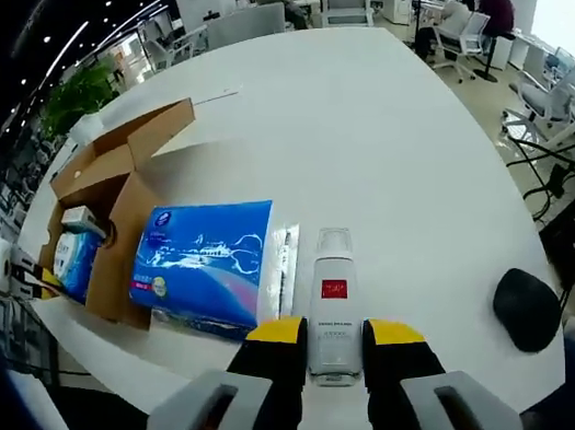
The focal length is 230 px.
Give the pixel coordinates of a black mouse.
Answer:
(528, 309)

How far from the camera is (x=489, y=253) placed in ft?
0.55

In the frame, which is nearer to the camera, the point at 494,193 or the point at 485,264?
the point at 485,264

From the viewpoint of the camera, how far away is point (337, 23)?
166.1 cm

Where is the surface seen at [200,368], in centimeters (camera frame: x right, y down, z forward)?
(-9.2, 14.7, 17.9)

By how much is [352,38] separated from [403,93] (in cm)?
44.2

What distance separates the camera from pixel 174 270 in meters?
0.16

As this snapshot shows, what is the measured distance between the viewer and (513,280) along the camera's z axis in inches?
5.14

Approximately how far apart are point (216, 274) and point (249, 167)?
0.18m

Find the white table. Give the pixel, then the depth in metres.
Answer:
[375, 136], 0.288 metres

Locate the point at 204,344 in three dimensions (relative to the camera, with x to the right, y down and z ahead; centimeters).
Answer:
(-8.7, 12.4, 19.2)

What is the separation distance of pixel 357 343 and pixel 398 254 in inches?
5.11

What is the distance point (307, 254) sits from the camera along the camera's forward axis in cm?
21.9

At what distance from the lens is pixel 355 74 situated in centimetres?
40.8

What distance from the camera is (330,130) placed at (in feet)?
1.02

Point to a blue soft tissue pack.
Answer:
(202,262)

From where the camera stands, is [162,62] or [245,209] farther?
[162,62]

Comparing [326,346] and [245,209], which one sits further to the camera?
[245,209]

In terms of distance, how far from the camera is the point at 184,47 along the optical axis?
7.002 feet

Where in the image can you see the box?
(123, 152)

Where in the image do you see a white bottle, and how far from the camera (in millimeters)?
[333,289], 107 millimeters

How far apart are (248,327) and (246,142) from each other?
0.27 m
